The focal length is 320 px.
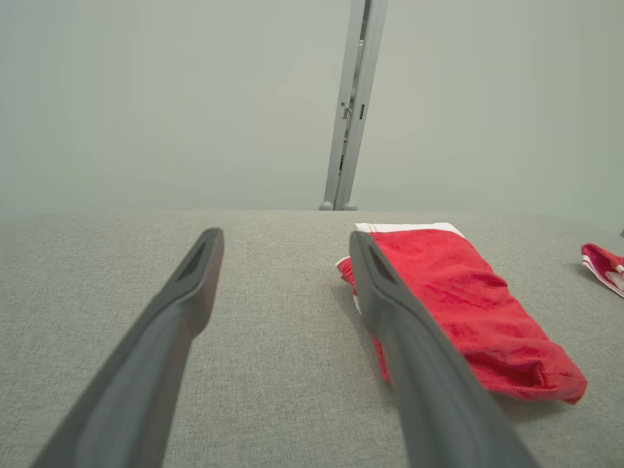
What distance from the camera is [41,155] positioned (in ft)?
2.194

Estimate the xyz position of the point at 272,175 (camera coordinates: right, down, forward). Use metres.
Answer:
(-0.102, -0.154, 0.817)

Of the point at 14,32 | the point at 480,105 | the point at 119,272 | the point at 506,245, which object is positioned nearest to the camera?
the point at 119,272

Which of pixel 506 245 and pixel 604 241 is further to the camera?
pixel 604 241

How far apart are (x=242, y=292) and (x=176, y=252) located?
0.106 meters

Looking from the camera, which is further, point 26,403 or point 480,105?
point 480,105

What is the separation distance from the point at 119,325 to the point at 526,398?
1.009ft

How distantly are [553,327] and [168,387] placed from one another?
0.381m

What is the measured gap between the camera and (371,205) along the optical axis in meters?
0.917

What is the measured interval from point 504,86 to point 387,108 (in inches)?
11.72

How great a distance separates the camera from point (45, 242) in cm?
34.9

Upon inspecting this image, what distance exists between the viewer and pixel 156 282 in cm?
30.6

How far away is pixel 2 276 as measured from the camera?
28.8 cm

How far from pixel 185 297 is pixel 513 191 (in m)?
1.095

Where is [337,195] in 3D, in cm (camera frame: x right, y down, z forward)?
(6.8, -10.7, 88.6)

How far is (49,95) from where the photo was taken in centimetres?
61.6

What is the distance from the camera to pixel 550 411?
25.4 cm

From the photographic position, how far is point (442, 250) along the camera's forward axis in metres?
0.304

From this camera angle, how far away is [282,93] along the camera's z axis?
0.726 m

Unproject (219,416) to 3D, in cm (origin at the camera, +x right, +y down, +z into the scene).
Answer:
(-6.2, 12.3, 20.9)

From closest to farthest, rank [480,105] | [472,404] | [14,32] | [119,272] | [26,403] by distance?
[472,404], [26,403], [119,272], [14,32], [480,105]

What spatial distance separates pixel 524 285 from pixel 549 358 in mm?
175

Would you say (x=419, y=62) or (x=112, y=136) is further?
(x=419, y=62)
